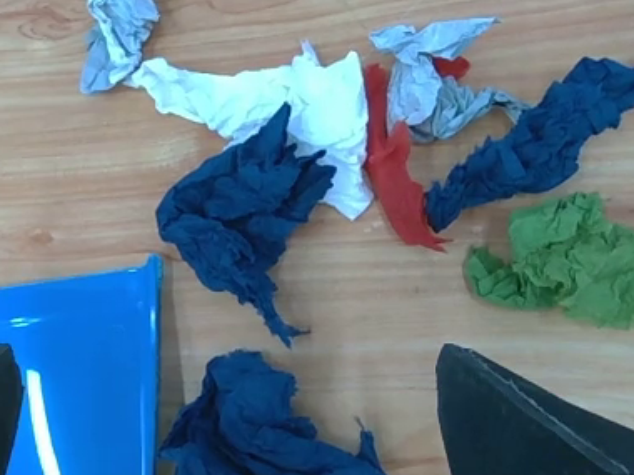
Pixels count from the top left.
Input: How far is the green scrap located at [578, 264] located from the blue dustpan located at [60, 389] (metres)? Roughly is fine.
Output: 0.19m.
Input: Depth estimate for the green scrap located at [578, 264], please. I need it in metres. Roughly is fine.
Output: 0.25m.
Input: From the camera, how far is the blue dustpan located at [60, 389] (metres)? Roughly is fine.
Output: 0.27m.
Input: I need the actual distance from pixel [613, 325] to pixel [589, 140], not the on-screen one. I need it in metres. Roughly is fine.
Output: 0.07m.
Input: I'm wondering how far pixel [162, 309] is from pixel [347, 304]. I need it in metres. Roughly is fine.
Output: 0.07m.
